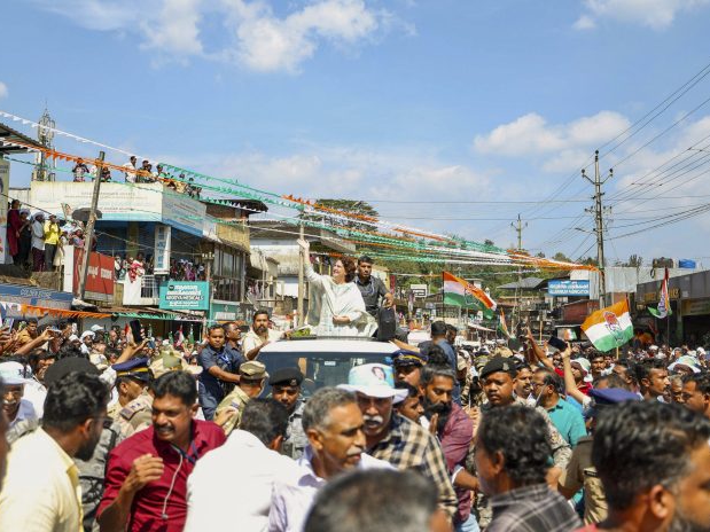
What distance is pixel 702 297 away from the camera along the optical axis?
30.2 metres

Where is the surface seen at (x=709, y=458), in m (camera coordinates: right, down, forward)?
(1.18, 0.64, 2.69)

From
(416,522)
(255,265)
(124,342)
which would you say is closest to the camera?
(416,522)

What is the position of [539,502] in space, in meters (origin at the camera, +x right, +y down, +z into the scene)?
(0.70, 0.90, 3.05)

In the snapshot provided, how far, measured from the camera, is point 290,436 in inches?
232

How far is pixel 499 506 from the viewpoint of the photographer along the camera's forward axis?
3.13m

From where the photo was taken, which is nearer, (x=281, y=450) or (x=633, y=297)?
(x=281, y=450)

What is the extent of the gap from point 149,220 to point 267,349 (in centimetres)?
2729

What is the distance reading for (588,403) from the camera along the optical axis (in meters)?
7.08

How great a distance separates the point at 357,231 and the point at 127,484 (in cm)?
1828

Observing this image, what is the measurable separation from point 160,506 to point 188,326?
33708mm

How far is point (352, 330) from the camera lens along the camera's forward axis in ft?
30.1

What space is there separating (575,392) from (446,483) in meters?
3.62

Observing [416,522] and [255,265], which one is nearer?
[416,522]

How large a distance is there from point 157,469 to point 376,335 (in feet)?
17.4

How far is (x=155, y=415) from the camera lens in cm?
455

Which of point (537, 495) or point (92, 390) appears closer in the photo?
point (537, 495)

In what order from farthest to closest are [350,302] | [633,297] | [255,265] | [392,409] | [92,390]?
1. [255,265]
2. [633,297]
3. [350,302]
4. [392,409]
5. [92,390]

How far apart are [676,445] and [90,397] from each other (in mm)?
2686

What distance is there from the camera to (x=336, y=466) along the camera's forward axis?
3603 millimetres

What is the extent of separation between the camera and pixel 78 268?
2762 cm

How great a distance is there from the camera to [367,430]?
440 centimetres

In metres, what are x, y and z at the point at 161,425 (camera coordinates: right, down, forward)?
(-1.10, 0.91, 4.51)
